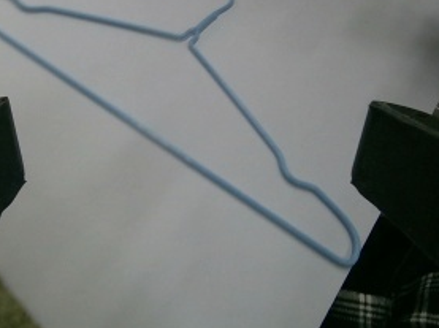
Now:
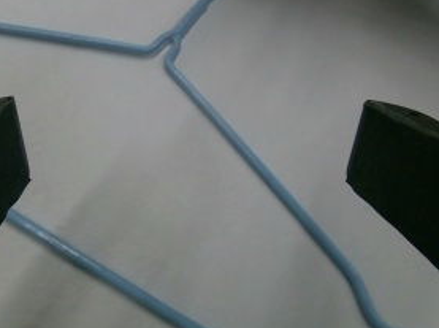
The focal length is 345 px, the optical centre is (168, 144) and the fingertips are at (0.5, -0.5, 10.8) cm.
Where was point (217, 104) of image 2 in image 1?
[217, 69]
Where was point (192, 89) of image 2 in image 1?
[203, 59]
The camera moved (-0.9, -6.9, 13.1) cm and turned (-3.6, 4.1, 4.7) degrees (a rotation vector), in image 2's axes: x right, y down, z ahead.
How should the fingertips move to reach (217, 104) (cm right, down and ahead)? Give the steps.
Same point in image 1: (217, 69)
Lens distortion: small
With the camera's turn undone = (217, 69) rotated by (3.6, -4.1, -4.7) degrees = (185, 44)
Parallax in y = 44 − 104 = -60 px
Pixels from centre = 44 − 144 = -100 px
Depth = (focal length × move down − pixels from centre × move ahead) / parallax = (345 × (-6.9) − (-100) × 13.1) / (-60) = (-2380.5 − (-1310)) / (-60) = -1070.5 / (-60) = 17.8 cm
Right of the camera = (x − centre x) × depth / focal length = (217 − 168) × 17.8 / 345 = 2.5 cm
Down from the camera = (y − centre y) × depth / focal length = (104 − 144) × 17.8 / 345 = -2.1 cm
From the fingertips = (right, down, depth) − fingertips = (2.5, -2.1, 17.8) − (0.5, -0.5, 10.8) = (2.0, -1.6, 7.0) cm
Between the fingers? no
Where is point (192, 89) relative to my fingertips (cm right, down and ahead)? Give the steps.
Same point in image 1: (203, 59)
Lens distortion: small
With the camera's turn undone = (203, 59) rotated by (3.6, -4.1, -4.7) degrees = (171, 34)
Parallax in y = 34 − 89 = -55 px
Pixels from centre = 34 − 144 = -110 px
Depth = (focal length × move down − pixels from centre × move ahead) / parallax = (345 × (-6.9) − (-110) × 13.1) / (-55) = (-2380.5 − (-1441)) / (-55) = -939.5 / (-55) = 17.1 cm
Right of the camera = (x − centre x) × depth / focal length = (192 − 168) × 17.1 / 345 = 1.2 cm
Down from the camera = (y − centre y) × depth / focal length = (89 − 144) × 17.1 / 345 = -2.7 cm
From the fingertips = (right, down, depth) − fingertips = (1.2, -2.7, 17.1) − (0.5, -0.5, 10.8) = (0.7, -2.2, 6.3) cm
Between the fingers? no
